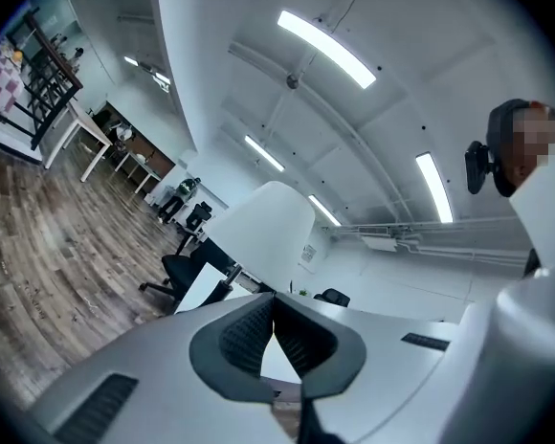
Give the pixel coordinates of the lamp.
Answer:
[260, 228]

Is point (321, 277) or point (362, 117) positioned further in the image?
point (321, 277)

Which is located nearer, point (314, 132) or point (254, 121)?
point (314, 132)

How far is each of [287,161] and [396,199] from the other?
258.2cm

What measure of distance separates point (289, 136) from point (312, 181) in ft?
4.094

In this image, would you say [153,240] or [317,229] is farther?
[317,229]

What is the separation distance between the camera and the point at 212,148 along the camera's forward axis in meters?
3.785

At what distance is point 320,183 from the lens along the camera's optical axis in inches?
143.40

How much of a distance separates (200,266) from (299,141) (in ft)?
10.004

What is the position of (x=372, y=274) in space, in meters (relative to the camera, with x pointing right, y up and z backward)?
(2.264, -1.234, -3.013)

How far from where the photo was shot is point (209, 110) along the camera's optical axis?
9.135 ft

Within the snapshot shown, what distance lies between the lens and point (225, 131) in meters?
3.732

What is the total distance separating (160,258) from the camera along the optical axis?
168.7cm

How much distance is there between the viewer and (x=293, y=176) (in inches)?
146.74

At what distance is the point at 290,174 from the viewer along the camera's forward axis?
373.6 cm

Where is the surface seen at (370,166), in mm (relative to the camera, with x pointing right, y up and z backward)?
(1773, 1036, -2402)

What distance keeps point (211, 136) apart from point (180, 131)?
92.7cm

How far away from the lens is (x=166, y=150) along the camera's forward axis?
10.233ft
